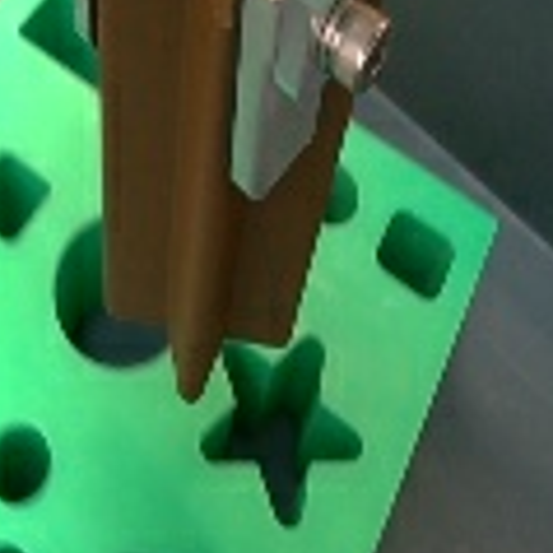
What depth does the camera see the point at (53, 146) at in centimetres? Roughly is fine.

30 centimetres

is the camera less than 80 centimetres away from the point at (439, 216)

Yes

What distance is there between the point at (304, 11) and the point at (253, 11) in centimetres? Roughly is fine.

1 centimetre

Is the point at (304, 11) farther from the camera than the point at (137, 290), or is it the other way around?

The point at (137, 290)

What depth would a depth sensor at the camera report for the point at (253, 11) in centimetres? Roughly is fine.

11 centimetres

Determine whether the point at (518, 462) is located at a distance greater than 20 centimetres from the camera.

Yes

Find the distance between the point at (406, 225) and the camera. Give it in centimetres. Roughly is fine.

32 centimetres

